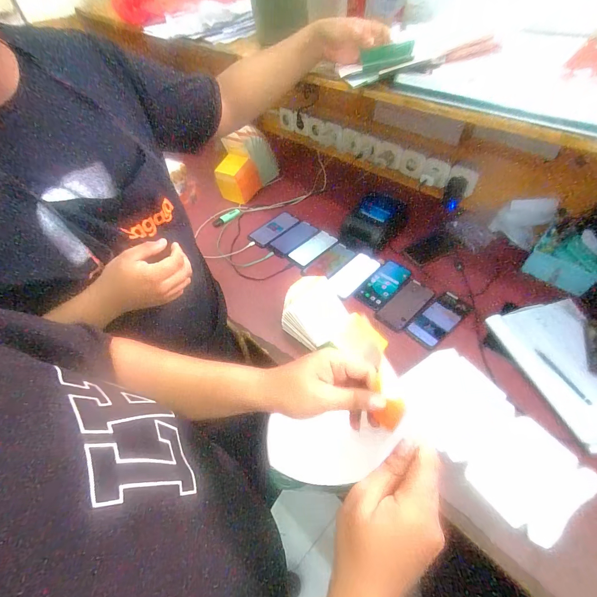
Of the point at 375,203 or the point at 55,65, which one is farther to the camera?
the point at 375,203

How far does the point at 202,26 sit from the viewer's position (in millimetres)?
992

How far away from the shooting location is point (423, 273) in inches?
33.85

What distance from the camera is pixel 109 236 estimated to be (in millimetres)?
462

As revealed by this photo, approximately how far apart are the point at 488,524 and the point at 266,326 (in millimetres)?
588

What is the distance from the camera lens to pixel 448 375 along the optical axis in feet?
2.233

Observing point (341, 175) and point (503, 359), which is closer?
point (503, 359)

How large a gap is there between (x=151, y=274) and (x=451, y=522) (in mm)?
617

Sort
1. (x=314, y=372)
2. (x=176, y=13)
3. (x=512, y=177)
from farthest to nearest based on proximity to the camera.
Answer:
(x=176, y=13) → (x=512, y=177) → (x=314, y=372)

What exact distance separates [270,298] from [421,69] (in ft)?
1.948

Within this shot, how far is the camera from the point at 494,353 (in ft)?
2.309

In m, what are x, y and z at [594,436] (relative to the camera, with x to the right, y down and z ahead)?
(0.546, 0.253, 0.581)

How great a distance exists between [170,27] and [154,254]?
1.087 m

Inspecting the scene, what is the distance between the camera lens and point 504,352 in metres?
0.703

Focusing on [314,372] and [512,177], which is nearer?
[314,372]

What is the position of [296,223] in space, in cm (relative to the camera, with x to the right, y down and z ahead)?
(-0.7, -24.8, 103.2)

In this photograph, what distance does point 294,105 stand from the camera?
1203 mm

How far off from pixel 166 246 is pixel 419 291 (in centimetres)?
62.6

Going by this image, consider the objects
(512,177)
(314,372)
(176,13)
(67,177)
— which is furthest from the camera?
(176,13)

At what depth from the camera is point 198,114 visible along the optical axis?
68.9cm

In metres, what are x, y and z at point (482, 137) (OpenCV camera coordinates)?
(0.498, -0.437, 0.861)

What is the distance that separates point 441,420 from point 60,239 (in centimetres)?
70.4

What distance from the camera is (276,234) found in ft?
3.305
